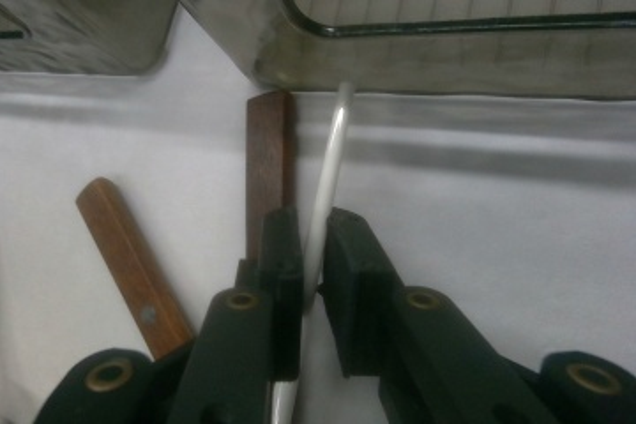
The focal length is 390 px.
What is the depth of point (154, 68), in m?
0.162
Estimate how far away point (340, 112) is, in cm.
11.8
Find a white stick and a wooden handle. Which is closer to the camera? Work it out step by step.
White stick: at (285, 391), depth ≈ 10.7 cm
Wooden handle: at (112, 227), depth ≈ 14.0 cm
Depths: 10.7 < 14.0
Answer: white stick
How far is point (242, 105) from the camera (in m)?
0.141
